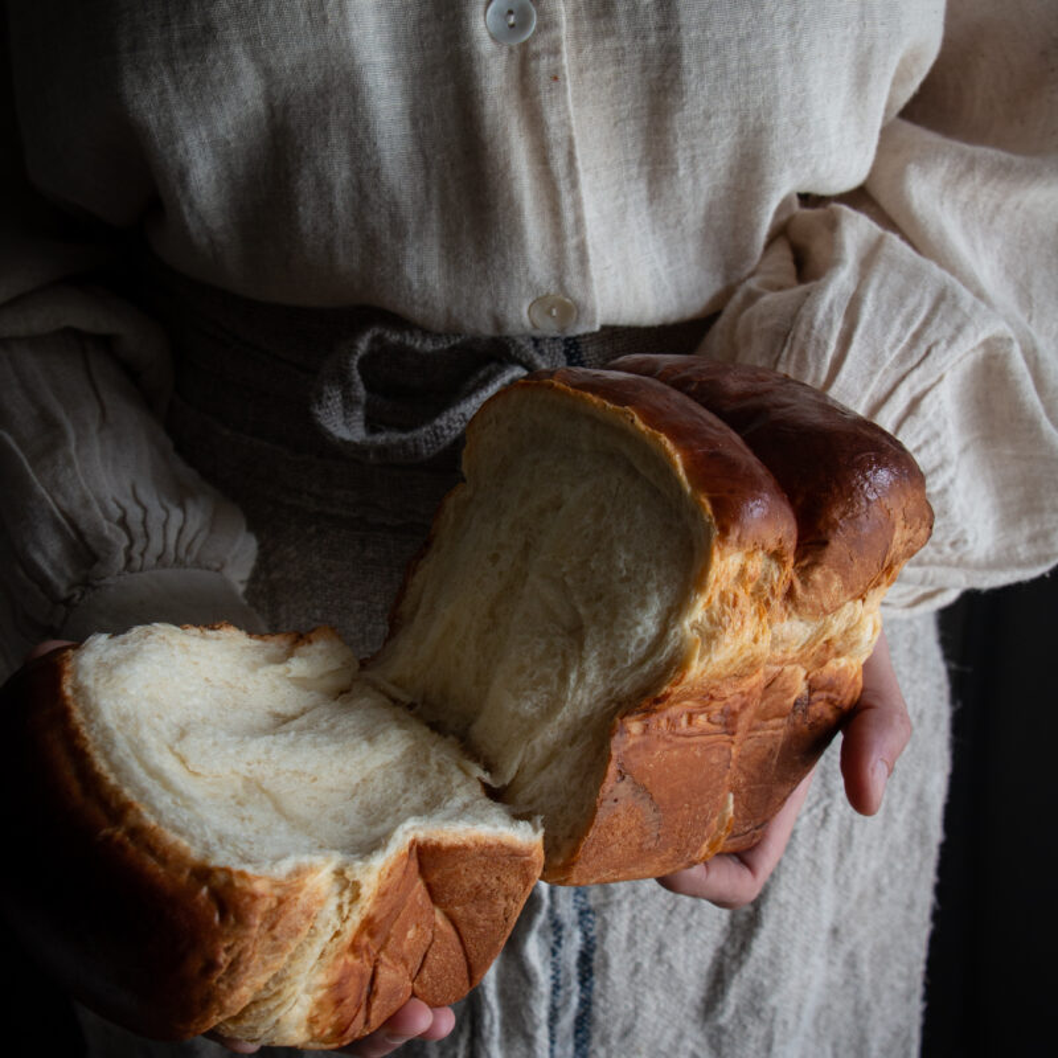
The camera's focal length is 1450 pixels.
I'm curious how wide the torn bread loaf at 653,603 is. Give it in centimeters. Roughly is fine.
about 13 cm
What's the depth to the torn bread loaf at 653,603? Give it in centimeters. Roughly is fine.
about 40 cm
